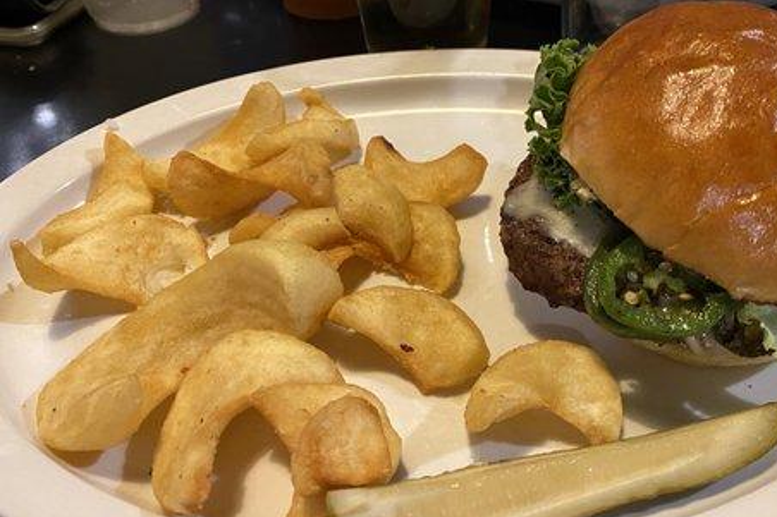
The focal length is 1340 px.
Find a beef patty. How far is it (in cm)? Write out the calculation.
Location: (542, 255)
Edge pixels: (507, 188), (581, 311)
Size in the image = √((581 - 507)² + (311 - 188)²) = 144 px
Physical size ≈ 4.2 cm
Depth = focal length × physical size / size in the image = 1340 × 4.2 / 144 = 39.1 cm
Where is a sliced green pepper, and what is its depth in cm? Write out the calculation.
Location: (640, 303)
Edge pixels: (590, 268), (714, 327)
Size in the image = √((714 - 590)² + (327 - 268)²) = 137 px
Physical size ≈ 3.7 cm
Depth = focal length × physical size / size in the image = 1340 × 3.7 / 137 = 36.2 cm
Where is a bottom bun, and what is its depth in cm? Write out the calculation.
Location: (700, 354)
Edge pixels: (628, 342), (770, 361)
Size in the image = √((770 - 628)² + (361 - 342)²) = 143 px
Physical size ≈ 4.1 cm
Depth = focal length × physical size / size in the image = 1340 × 4.1 / 143 = 38.4 cm
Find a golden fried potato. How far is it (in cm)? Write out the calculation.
Location: (181, 337)
Edge pixels: (40, 426), (318, 255)
Size in the image = √((318 - 40)² + (426 - 255)²) = 326 px
Physical size ≈ 9.0 cm
Depth = focal length × physical size / size in the image = 1340 × 9.0 / 326 = 37.0 cm
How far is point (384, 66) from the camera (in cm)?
50.5
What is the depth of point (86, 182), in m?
0.45
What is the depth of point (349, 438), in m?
0.33
